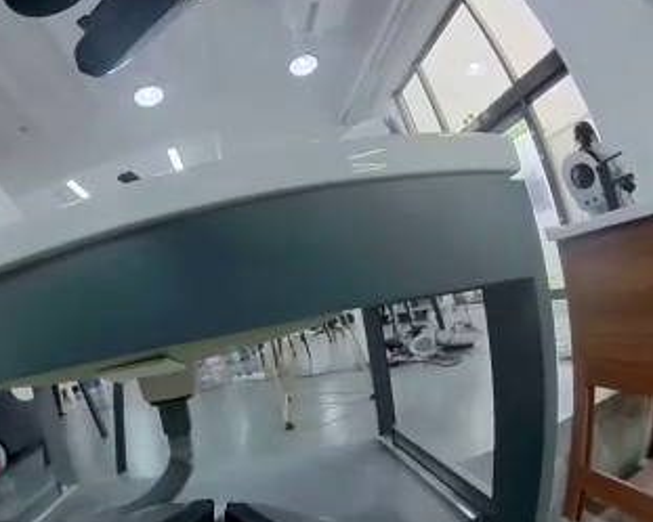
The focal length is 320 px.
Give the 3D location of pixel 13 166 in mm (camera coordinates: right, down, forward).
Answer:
(-5503, -2247, 4170)

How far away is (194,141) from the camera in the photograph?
5.886 meters

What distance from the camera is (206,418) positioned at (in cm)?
122.4

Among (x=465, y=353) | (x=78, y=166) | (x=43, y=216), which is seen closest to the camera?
(x=43, y=216)

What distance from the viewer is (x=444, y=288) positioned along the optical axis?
218 mm

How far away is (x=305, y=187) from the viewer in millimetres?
202

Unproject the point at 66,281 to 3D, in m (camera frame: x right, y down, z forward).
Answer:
(-0.157, 0.004, 0.153)

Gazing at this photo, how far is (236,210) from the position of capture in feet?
0.620

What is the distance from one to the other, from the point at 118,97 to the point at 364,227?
20.579 ft

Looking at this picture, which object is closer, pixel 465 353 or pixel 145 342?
pixel 145 342

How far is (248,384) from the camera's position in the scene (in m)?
1.869

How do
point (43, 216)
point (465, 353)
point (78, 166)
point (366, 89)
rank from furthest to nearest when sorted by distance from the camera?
point (366, 89)
point (78, 166)
point (465, 353)
point (43, 216)

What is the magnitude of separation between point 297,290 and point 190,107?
21.074ft

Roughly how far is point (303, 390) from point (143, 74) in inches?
222.62

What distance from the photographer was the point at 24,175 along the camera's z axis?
14.436ft

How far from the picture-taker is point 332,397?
53.65 inches

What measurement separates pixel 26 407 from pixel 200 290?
1530 millimetres

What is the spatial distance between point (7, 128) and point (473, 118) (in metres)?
7.387

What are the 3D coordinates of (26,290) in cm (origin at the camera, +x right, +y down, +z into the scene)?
(-18.8, 0.7, 14.4)

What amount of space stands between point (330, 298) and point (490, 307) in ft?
0.562

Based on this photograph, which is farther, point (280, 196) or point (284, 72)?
point (284, 72)

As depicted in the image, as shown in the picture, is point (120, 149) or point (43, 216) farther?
point (120, 149)

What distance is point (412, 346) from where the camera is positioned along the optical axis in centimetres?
192.4
